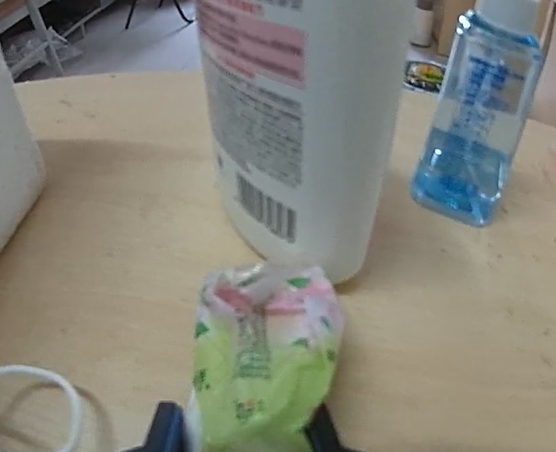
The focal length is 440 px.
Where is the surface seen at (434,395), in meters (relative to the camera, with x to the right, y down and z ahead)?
(0.052, 0.053, 0.127)

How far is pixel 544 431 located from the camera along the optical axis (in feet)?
0.381

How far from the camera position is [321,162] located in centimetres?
11.4

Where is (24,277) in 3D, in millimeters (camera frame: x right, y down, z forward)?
(-105, 18, 159)

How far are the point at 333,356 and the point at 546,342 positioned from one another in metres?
0.095

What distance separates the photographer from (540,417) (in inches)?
4.72

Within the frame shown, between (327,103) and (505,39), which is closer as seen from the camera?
(327,103)

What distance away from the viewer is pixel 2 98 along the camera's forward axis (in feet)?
0.486

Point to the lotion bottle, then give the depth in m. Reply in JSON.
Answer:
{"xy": [298, 49], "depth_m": 0.092}

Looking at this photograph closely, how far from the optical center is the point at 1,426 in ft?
0.376

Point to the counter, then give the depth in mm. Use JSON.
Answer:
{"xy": [525, 389], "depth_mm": 127}

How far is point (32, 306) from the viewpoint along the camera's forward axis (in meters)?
0.149

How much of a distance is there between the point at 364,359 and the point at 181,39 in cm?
229.2

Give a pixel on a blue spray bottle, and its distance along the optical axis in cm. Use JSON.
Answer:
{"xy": [475, 106], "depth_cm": 14.7}

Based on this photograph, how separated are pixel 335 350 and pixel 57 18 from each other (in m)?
2.843

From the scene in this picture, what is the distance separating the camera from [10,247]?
171 mm

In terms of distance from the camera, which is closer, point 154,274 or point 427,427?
point 427,427

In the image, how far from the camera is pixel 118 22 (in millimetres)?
2399

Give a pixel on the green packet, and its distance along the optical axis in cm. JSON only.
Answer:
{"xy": [262, 389], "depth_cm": 9.6}

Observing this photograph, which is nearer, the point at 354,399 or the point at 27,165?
the point at 354,399

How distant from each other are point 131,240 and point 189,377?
67 mm
